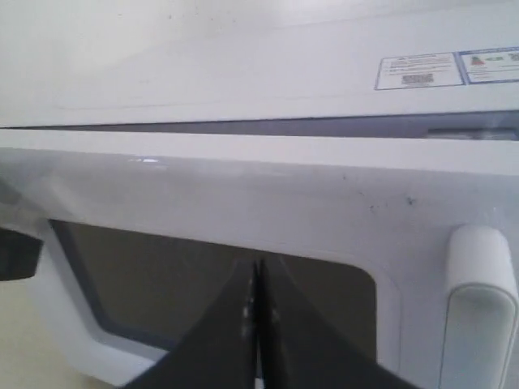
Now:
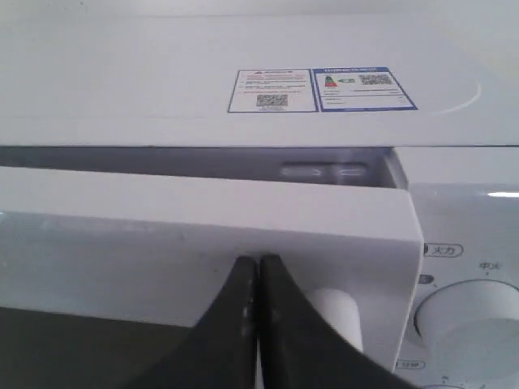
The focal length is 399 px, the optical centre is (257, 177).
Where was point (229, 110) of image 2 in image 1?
[376, 88]
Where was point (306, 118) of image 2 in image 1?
[453, 90]
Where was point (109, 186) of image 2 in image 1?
[287, 139]
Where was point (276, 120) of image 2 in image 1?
[423, 93]
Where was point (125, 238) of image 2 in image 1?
[301, 174]
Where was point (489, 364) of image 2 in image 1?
out of view
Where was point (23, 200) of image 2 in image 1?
[226, 148]
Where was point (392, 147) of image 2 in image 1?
out of view
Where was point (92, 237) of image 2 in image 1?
[277, 174]
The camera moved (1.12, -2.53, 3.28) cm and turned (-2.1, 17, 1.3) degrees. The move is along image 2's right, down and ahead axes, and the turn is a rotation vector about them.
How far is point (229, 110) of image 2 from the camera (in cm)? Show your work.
Match in image 1: (376, 88)
Lens distortion: small
Corrected for the turn = (376, 88) rotated by (2.1, -17, -1.3) degrees = (253, 75)
Parallax in y = 75 - 110 = -35 px
Pixels from centre = 75 - 177 = -102 px
Depth = (focal length · move down - pixels from centre · move ahead) / parallax = (399 · (-2.53) - (-102) · 3.28) / (-35) = (-1009.47 - (-334.56)) / (-35) = -674.91 / (-35) = 19.3 cm
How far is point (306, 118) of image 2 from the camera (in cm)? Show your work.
Match in image 1: (453, 90)
Lens distortion: small
Corrected for the turn = (453, 90) rotated by (2.1, -17, -1.3) degrees = (320, 80)
Parallax in y = 80 - 118 = -38 px
Pixels from centre = 80 - 177 = -97 px
Depth = (focal length · move down - pixels from centre · move ahead) / parallax = (399 · (-2.53) - (-97) · 3.28) / (-38) = (-1009.47 - (-318.16)) / (-38) = -691.31 / (-38) = 18.2 cm
